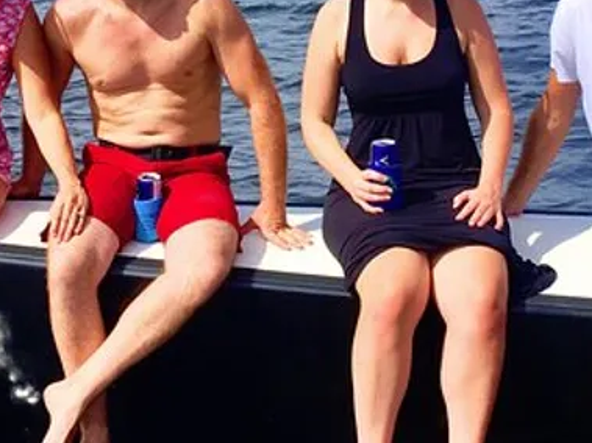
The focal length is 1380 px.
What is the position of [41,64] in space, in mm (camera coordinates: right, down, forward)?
(-913, -564, 4976)

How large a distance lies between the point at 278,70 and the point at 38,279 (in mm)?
12076

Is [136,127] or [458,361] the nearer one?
[458,361]

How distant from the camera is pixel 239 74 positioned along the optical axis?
4937 mm

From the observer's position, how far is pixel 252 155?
11.9 m

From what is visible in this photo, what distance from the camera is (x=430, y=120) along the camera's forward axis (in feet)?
15.6

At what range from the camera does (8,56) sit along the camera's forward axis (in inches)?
194

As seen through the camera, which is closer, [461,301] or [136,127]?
[461,301]

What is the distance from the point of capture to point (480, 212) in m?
4.51

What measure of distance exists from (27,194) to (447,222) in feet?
5.74

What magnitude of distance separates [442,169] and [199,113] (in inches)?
37.2

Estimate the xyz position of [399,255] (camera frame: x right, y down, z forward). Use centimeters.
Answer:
(33, 11, 439)

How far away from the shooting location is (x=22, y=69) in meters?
4.95

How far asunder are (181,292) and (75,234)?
0.44 metres

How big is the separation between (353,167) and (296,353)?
0.65 metres

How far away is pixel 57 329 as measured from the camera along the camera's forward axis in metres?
4.66

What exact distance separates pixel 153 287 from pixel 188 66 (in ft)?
2.90

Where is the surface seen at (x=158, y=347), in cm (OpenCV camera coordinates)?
(-45, 41, 461)

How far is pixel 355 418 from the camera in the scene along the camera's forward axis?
4690mm

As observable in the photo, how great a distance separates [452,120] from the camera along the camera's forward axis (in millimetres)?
4792
